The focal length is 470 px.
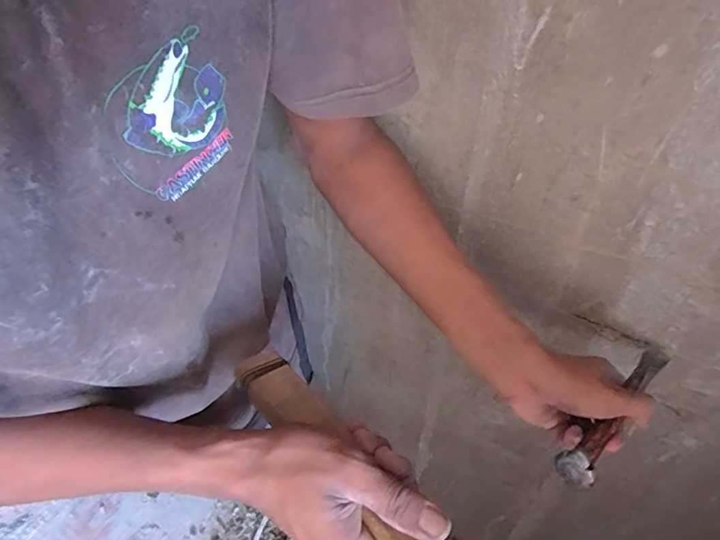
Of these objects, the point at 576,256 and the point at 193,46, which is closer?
the point at 193,46

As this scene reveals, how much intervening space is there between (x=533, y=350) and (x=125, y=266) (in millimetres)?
291

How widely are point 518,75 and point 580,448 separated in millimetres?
296

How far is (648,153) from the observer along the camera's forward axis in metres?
0.375

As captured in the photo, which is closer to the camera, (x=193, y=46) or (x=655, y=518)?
(x=193, y=46)

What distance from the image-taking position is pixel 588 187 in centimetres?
41.6

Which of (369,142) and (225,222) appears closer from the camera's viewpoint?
(225,222)

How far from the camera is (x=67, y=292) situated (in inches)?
9.73

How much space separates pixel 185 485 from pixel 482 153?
0.367m

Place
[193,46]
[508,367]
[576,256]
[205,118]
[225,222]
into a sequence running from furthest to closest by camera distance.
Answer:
1. [576,256]
2. [508,367]
3. [225,222]
4. [205,118]
5. [193,46]

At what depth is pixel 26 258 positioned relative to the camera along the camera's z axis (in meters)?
0.214

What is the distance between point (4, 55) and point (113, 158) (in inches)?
2.54

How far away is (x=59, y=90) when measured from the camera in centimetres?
20.2

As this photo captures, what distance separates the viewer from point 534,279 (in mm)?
497

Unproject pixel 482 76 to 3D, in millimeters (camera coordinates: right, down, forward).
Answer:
(106, -168, 409)

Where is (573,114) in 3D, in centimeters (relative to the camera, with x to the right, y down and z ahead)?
(17.5, -12.8, 38.8)

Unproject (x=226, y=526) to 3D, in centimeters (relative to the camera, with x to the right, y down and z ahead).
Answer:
(-9.6, 18.5, 34.0)

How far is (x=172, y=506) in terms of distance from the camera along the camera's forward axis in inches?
13.68

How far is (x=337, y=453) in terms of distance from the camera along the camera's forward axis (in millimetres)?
263

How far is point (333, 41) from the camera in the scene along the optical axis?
0.301m

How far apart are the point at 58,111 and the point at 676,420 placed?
0.604 meters

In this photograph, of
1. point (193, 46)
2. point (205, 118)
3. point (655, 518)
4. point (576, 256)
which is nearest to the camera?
point (193, 46)

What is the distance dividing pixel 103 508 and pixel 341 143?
332mm
